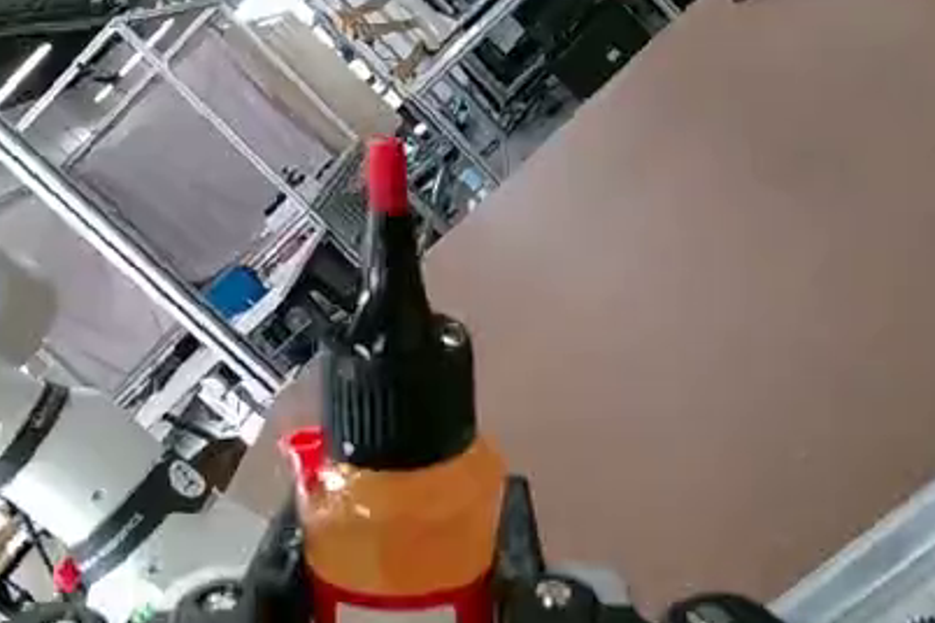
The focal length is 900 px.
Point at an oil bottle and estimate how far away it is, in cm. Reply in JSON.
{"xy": [403, 489], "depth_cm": 11.3}
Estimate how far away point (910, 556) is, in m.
0.316
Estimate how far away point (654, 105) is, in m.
1.027
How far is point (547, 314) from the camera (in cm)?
78.7
